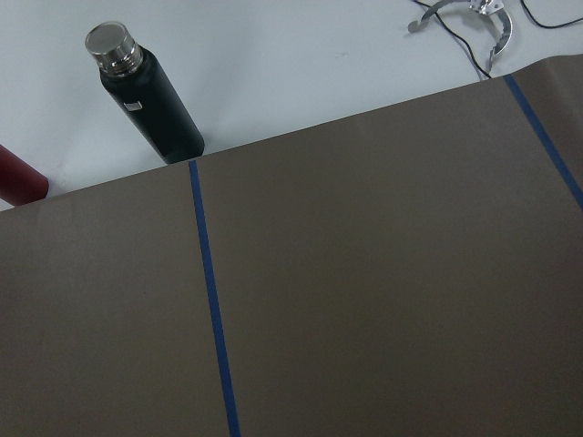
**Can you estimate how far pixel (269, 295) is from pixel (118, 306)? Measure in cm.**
~16.7 centimetres

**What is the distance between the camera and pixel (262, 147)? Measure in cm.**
~51.8 centimetres

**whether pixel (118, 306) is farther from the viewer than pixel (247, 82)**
no

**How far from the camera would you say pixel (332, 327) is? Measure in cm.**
~42.4 centimetres

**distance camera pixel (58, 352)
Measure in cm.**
~45.2 centimetres

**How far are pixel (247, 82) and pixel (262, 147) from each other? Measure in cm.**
~22.7 centimetres

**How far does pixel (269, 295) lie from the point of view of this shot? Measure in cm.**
~44.5 centimetres

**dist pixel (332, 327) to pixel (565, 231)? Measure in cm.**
~25.6 centimetres

